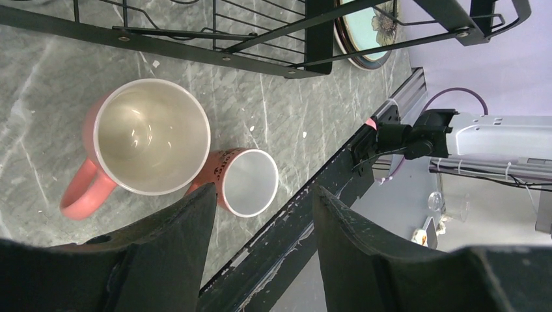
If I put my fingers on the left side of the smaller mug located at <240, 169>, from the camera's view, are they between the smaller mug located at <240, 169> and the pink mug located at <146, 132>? yes
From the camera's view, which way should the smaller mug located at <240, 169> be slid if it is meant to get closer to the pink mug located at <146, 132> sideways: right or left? left
